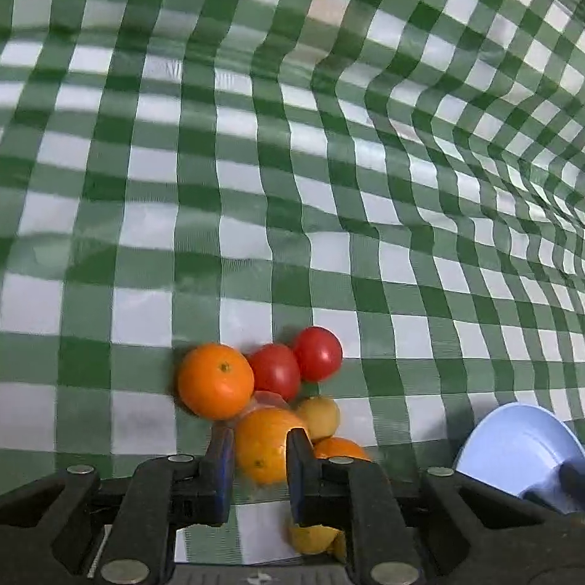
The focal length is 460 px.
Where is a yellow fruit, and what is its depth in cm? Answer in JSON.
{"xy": [320, 417], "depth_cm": 24.7}
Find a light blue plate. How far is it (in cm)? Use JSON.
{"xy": [521, 452], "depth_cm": 30.7}
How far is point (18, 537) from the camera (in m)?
0.063
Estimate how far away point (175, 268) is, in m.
0.264
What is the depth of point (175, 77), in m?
0.340
